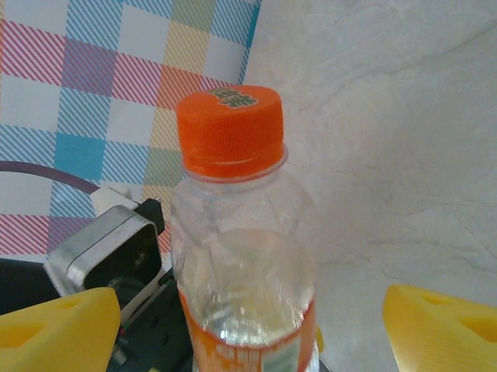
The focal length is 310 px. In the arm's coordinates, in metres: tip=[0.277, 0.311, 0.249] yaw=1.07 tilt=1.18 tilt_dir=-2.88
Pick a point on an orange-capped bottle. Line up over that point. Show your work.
Orange-capped bottle: pixel (244, 216)
Where the gripper would land: (266, 300)
Error right in the picture ≈ -0.001 m
Error up in the picture ≈ 0.027 m
Picture right, in the arm's axes = (cos(yaw), sin(yaw)) = (cos(1.07), sin(1.07)) = (0.480, 0.877)
Picture up, in the arm's axes = (-sin(yaw), cos(yaw)) = (-0.877, 0.480)
Move = error right · picture right + error up · picture up = -0.001 · (0.480, 0.877) + 0.027 · (-0.877, 0.480) = (-0.024, 0.012) m
Goal = tip + move = (0.277, 0.311) + (-0.024, 0.012) = (0.253, 0.323) m
Length of the move = √((-0.024)² + 0.012²) = 0.027 m
Lined up before moving (within 0.02 m)? 0.027 ≥ 0.02, so no
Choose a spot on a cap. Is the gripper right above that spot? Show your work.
Cap: pixel (230, 125)
Where the gripper would land: (266, 300)
Error right in the picture ≈ 0.012 m, after correcting for the viewing angle (in raw pixels, the point is left of the landing spot)
Error up in the picture ≈ 0.050 m
Picture right, in the arm's axes = (cos(yaw), sin(yaw)) = (cos(1.07), sin(1.07)) = (0.480, 0.877)
Picture up, in the arm's axes = (-sin(yaw), cos(yaw)) = (-0.877, 0.480)
Move = error right · picture right + error up · picture up = 0.012 · (0.480, 0.877) + 0.050 · (-0.877, 0.480) = (-0.038, 0.035) m
Goal = tip + move = (0.277, 0.311) + (-0.038, 0.035) = (0.239, 0.346) m
Length of the move = √((-0.038)² + 0.035²) = 0.052 m
Lined up (within 0.02 m)? 0.052 ≥ 0.02, so no
